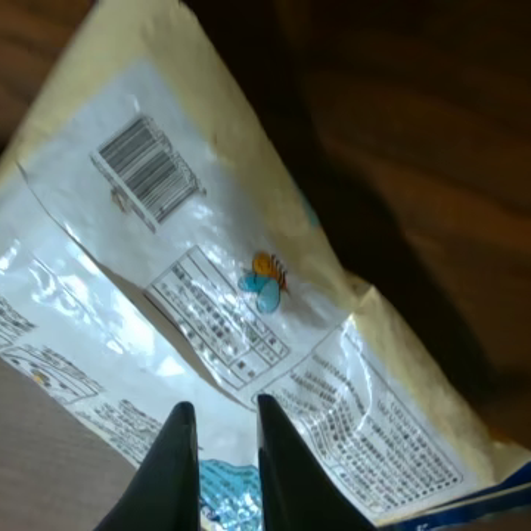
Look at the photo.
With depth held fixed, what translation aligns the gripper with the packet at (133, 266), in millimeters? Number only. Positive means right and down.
-23, -14
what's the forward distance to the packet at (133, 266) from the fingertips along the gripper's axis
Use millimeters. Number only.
51
